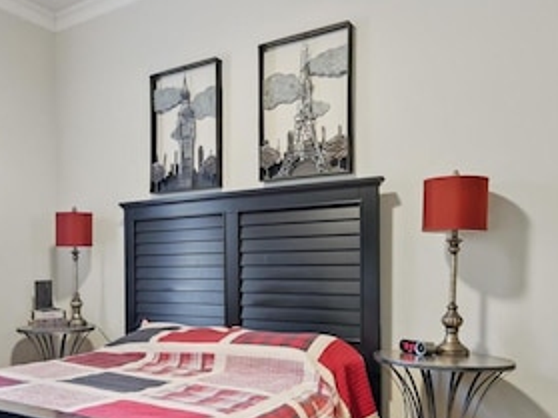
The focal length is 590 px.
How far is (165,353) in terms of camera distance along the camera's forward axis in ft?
9.50

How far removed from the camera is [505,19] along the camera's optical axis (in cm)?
297

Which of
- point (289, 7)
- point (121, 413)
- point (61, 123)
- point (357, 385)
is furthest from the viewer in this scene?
point (61, 123)

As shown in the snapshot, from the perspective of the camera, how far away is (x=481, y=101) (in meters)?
2.97

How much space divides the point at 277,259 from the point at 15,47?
2345 millimetres

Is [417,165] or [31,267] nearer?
[417,165]

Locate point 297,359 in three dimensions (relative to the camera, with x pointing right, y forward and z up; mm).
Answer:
(65, 2630, -665)

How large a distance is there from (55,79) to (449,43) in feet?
8.61

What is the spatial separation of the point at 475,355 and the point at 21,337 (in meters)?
2.74

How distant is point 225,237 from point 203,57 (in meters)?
1.11

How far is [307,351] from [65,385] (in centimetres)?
108

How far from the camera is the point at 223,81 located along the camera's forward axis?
355 cm

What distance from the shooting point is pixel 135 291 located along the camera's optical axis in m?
3.62

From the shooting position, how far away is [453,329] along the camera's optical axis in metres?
2.69

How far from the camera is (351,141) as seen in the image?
319 cm

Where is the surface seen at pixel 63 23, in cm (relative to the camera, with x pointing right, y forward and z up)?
(-157, 417, 135)

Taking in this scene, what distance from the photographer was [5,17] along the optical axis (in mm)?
3790

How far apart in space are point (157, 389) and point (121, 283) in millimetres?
1627

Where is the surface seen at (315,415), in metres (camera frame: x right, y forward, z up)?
(0.12, 2.24, -0.78)

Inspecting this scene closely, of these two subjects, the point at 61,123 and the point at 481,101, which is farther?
the point at 61,123

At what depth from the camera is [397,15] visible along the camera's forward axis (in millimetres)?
3168

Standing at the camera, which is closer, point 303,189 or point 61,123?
point 303,189

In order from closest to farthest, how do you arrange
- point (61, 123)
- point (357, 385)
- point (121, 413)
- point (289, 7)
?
1. point (121, 413)
2. point (357, 385)
3. point (289, 7)
4. point (61, 123)
